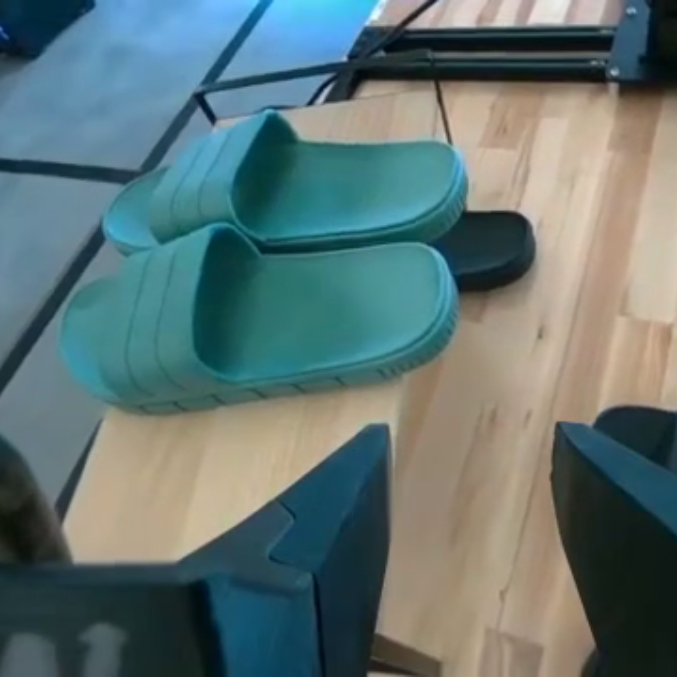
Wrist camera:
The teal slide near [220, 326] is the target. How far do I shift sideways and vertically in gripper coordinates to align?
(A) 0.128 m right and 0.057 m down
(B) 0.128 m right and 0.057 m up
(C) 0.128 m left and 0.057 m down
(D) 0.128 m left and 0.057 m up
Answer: (C) 0.128 m left and 0.057 m down
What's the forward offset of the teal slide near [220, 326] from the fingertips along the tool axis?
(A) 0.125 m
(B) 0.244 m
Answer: (B) 0.244 m
